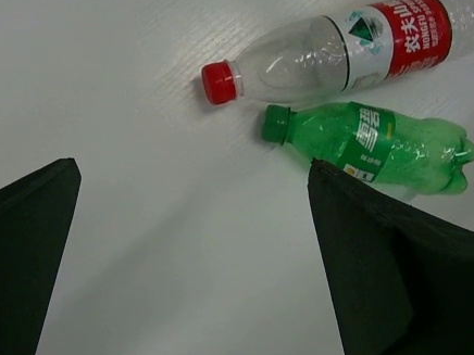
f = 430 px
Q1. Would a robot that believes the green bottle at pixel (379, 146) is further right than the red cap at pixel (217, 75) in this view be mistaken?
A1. No

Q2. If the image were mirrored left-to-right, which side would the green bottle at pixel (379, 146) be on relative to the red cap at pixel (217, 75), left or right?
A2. Left

